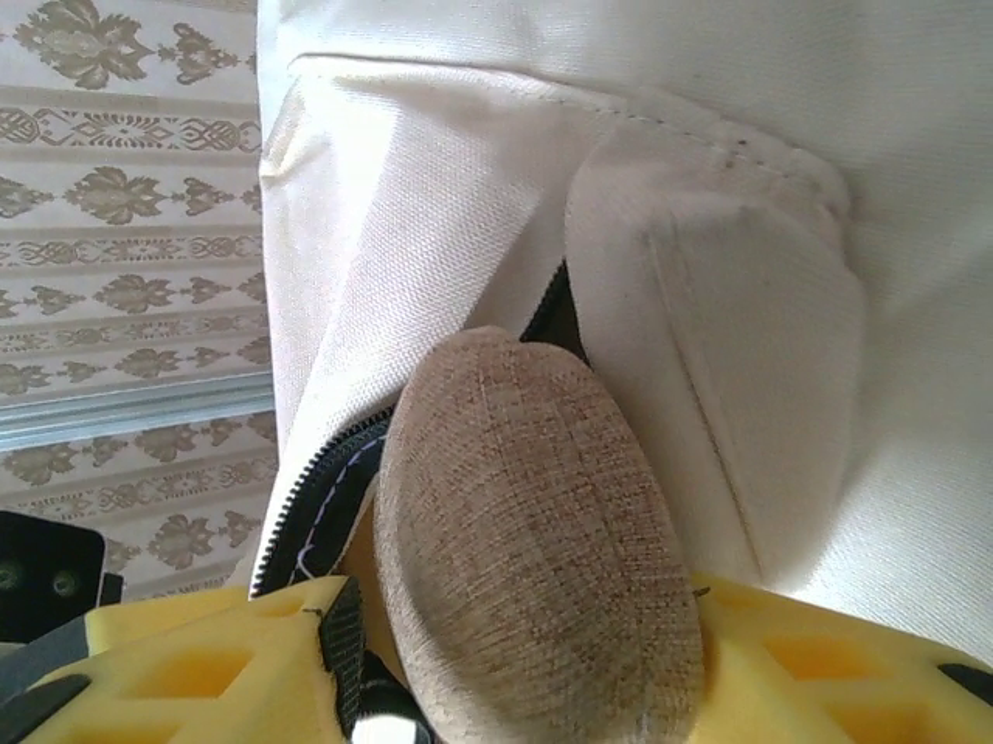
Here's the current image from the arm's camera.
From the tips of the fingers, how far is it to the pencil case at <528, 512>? Approx. 3cm.
